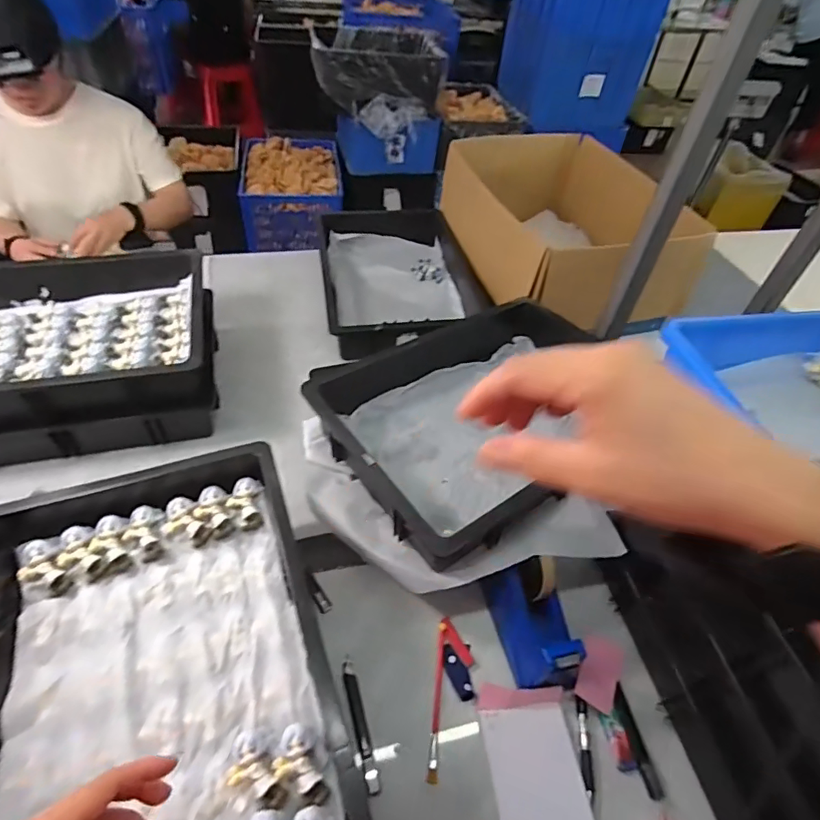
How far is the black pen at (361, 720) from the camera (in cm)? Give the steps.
Edges: (346, 661), (375, 796)
Actual size across the view ≈ 15.8 cm
Size in pixels = sqrt((375 - 346)^2 + (796 - 661)^2) = 138 px
Focal length ≈ 500 px
Depth = focal length * actual size / size in pixels = 500 * 15.8 / 138 = 57.2 cm
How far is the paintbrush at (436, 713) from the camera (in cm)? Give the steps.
Edges: (440, 622), (432, 785)
Actual size across the view ≈ 19.1 cm
Size in pixels = sqrt((440 - 432)^2 + (785 - 622)^2) = 163 px
Depth = focal length * actual size / size in pixels = 500 * 19.1 / 163 = 58.6 cm
